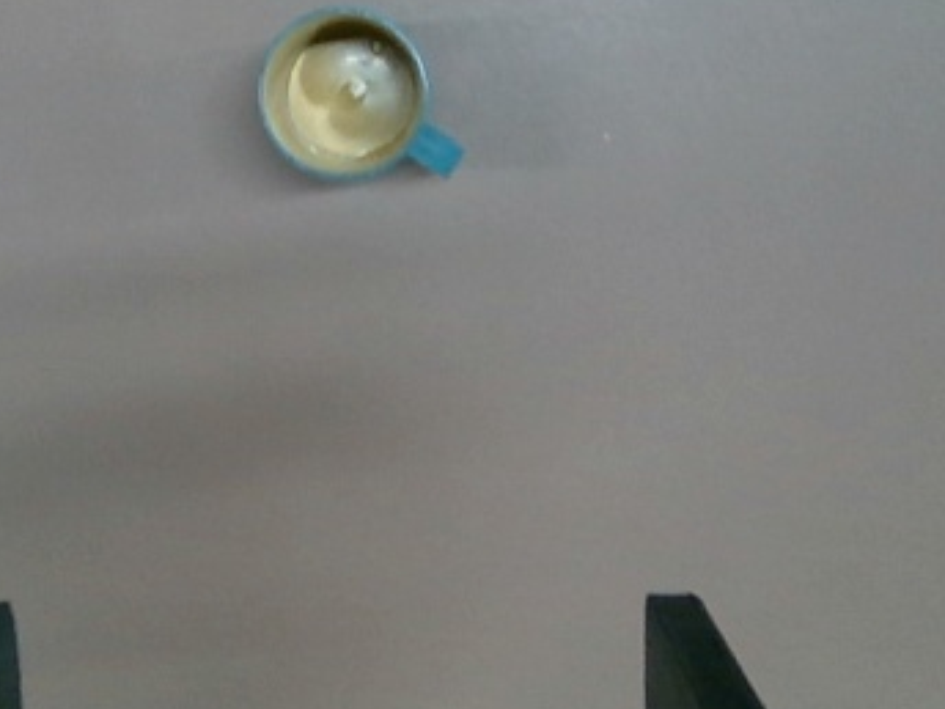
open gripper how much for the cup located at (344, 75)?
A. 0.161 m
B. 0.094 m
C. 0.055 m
B. 0.094 m

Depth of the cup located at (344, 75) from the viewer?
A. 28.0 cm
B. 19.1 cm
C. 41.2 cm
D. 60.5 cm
D. 60.5 cm

